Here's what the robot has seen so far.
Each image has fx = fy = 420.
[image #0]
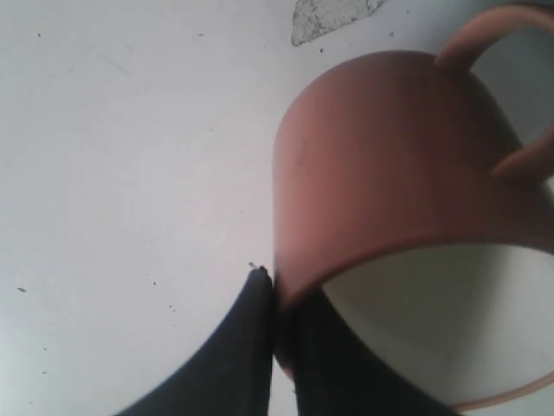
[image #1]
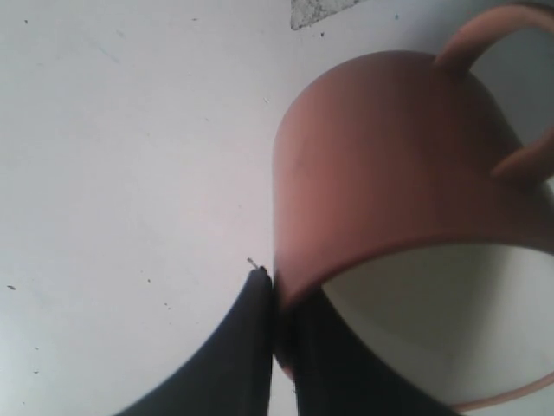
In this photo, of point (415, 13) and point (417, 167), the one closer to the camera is point (417, 167).
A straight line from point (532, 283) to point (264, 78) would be 138 millimeters long.
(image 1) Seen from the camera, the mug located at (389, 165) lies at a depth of 96 millimeters.
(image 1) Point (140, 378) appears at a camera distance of 238 millimeters.
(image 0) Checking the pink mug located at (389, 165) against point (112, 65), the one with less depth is the pink mug located at (389, 165).
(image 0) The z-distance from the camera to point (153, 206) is 231 millimeters.
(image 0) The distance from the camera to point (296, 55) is 210 millimeters.
